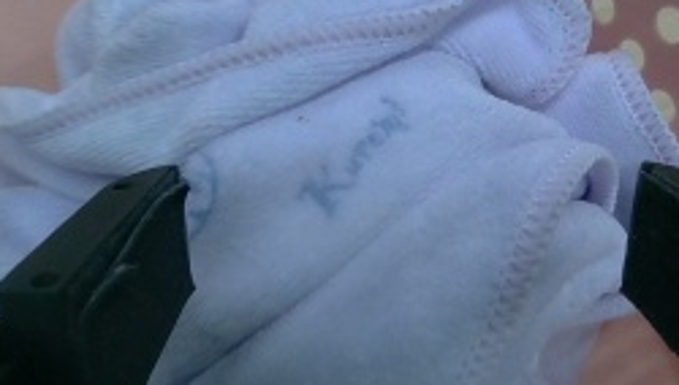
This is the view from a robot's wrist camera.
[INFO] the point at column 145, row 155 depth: 12.3 centimeters
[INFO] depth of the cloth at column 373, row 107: 12.2 centimeters
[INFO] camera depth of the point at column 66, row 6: 19.2 centimeters
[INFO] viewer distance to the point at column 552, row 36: 13.7 centimeters
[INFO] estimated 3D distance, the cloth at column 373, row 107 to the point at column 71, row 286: 7.2 centimeters
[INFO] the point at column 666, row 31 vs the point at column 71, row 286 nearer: The point at column 71, row 286
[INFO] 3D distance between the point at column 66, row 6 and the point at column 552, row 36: 15.3 centimeters
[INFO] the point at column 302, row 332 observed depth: 10.9 centimeters
